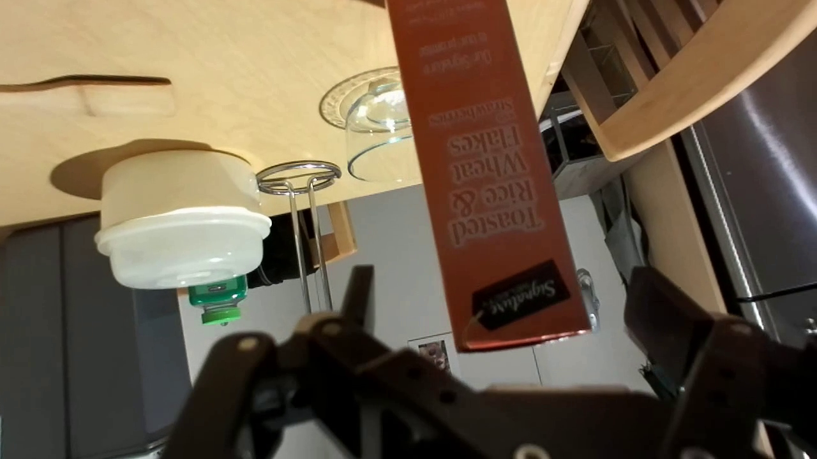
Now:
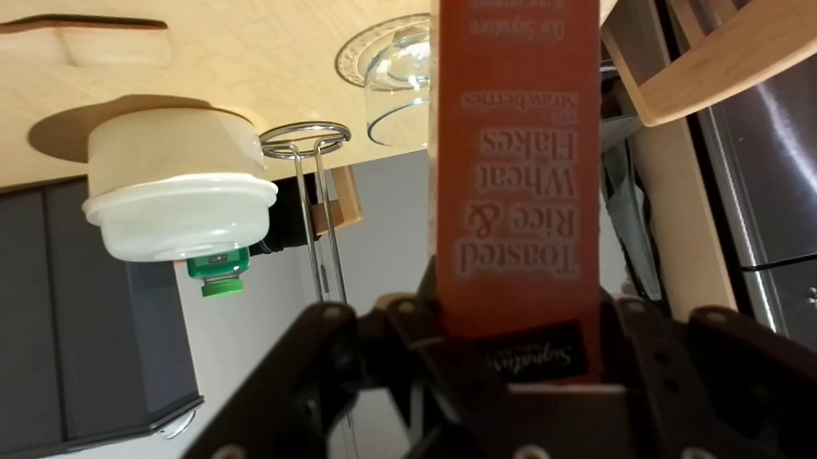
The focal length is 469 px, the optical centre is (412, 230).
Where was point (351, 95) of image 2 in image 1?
[336, 136]
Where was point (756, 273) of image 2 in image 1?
[752, 304]
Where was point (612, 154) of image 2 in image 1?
[609, 190]
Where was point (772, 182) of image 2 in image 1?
[762, 214]
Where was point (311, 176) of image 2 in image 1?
[308, 212]
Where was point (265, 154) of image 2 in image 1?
[262, 190]
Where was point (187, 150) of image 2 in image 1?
[188, 186]
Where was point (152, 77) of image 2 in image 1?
[159, 124]
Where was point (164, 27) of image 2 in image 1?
[168, 82]
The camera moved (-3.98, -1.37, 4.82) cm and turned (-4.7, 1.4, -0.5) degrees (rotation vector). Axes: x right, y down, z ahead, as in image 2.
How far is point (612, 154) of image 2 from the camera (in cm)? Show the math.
Same point in image 1: (609, 190)
Lens distortion: small
With the camera's turn undone = (609, 190) rotated by (4.7, -1.4, 0.5) degrees = (598, 153)
Disparity in x = 598 − 612 = -14 px
Pixels from centre = 598 − 412 = 186 px
Depth = (focal length × move right − pixels from centre × move ahead) ÷ disparity = (469 × (-3.98) − 186 × 4.82) ÷ (-14) = (-1866.62 − 896.52) ÷ (-14) = -2763.14 ÷ (-14) = 197.4 cm
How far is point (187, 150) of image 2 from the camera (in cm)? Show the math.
Same point in image 1: (188, 186)
Lens distortion: small
With the camera's turn undone = (188, 186) rotated by (4.7, -1.4, 0.5) degrees = (172, 144)
Disparity in x = 172 − 187 = -15 px
Pixels from centre = 172 − 412 = -240 px
Depth = (focal length × move right − pixels from centre × move ahead) ÷ disparity = (469 × (-3.98) − (-240) × 4.82) ÷ (-15) = (-1866.62 − (-1156.8)) ÷ (-15) = -709.82 ÷ (-15) = 47.3 cm
